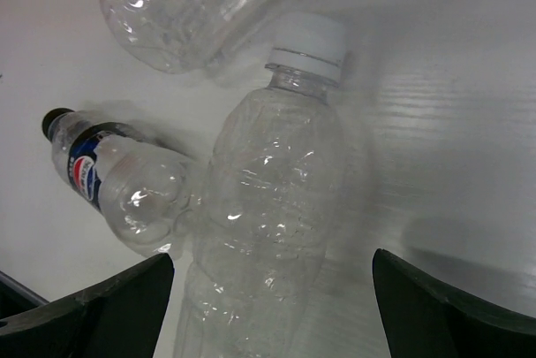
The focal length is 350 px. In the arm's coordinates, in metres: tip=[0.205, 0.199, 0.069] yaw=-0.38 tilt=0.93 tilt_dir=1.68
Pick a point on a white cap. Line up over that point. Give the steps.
White cap: pixel (311, 46)
Where the gripper would land: (294, 252)
Gap right in the picture: about 0.019 m
Gap up in the picture: about 0.085 m
Picture right, in the arm's axes = (cos(yaw), sin(yaw)) = (cos(-0.38), sin(-0.38)) = (0.929, -0.371)
Picture up, in the arm's axes = (-sin(yaw), cos(yaw)) = (0.371, 0.929)
Move = gap right * picture right + gap up * picture up = 0.019 * (0.929, -0.371) + 0.085 * (0.371, 0.929) = (0.049, 0.072) m
Goal = tip + move = (0.205, 0.199) + (0.049, 0.072) = (0.254, 0.271) m
Distance to move = sqrt(0.049^2 + 0.072^2) = 0.087 m
Already lined up (within 0.02 m)? 0.087 >= 0.02, so no
